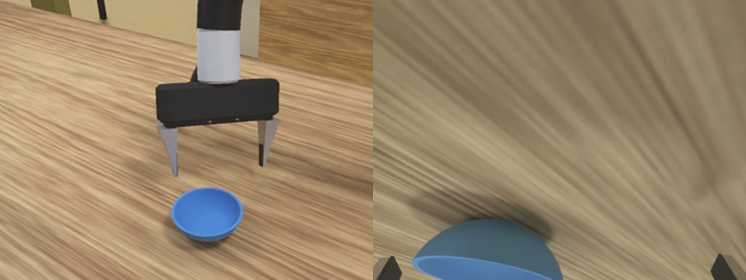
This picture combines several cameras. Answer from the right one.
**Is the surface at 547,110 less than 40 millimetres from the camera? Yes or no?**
no

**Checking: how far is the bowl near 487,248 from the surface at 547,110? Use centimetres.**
The distance from the bowl near 487,248 to the surface at 547,110 is 7.5 centimetres.

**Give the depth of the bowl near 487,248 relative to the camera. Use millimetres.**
Seen from the camera, the bowl near 487,248 lies at a depth of 125 millimetres.

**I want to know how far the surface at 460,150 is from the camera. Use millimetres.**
The camera sees the surface at 460,150 at a depth of 104 millimetres.

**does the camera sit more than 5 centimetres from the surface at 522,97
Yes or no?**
yes

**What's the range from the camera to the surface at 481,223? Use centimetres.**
In this image, the depth of the surface at 481,223 is roughly 14.1 centimetres.

